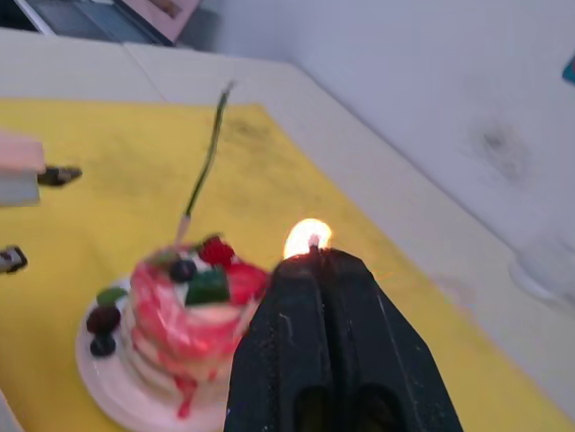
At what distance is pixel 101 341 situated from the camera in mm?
237

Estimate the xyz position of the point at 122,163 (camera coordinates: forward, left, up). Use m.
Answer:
(0.399, 0.168, 0.053)

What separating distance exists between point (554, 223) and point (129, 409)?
0.61 meters

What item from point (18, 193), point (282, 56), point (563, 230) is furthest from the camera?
point (282, 56)

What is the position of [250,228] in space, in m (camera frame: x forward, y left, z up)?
(0.397, 0.037, -0.013)

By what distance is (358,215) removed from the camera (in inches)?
19.58

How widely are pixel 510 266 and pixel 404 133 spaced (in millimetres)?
300

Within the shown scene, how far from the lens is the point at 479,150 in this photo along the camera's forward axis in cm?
64.8

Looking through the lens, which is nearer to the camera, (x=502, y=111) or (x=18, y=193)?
(x=18, y=193)

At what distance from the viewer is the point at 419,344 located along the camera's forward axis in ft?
0.22

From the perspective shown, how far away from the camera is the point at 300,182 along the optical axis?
19.86 inches

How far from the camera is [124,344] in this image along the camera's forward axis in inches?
9.16

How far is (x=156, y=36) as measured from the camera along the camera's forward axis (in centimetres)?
108.3

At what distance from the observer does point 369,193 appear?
579mm

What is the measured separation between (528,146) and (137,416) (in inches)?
24.52

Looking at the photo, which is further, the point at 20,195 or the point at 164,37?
the point at 164,37

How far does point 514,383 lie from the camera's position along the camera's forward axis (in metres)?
0.38

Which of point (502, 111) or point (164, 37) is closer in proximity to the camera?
point (502, 111)

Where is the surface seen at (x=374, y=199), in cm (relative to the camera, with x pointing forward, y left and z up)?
(57.1, -12.4, 2.4)

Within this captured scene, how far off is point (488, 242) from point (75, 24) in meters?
1.08

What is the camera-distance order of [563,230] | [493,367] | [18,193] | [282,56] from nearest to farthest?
[18,193] → [493,367] → [563,230] → [282,56]

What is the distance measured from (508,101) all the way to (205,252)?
1.893 feet

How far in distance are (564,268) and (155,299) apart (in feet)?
1.76
